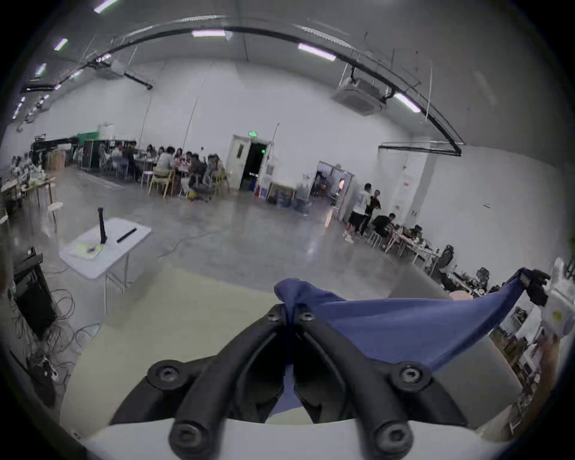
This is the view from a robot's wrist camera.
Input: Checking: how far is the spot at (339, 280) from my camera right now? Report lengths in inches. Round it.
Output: Close to 106 in.
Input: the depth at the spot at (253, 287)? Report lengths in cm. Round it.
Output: Approximately 191 cm.
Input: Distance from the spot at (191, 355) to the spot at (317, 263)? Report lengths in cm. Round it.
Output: Around 263 cm, point to point.
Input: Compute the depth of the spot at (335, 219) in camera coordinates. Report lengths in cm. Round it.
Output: It's about 712 cm away.
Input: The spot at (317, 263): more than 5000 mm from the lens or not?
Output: No
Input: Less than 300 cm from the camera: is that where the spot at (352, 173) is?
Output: No
